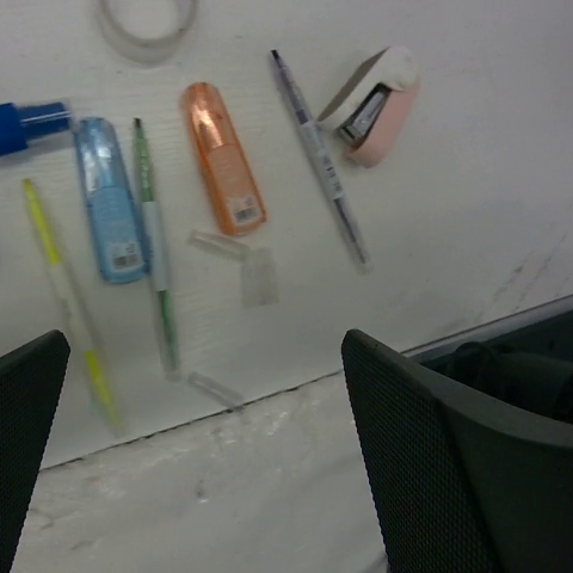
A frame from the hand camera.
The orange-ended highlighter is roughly 2.5 centimetres across.
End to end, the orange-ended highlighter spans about 8.5 centimetres.
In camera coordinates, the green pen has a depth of 25.0 centimetres.
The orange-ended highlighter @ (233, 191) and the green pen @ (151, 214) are 4.7 centimetres apart.
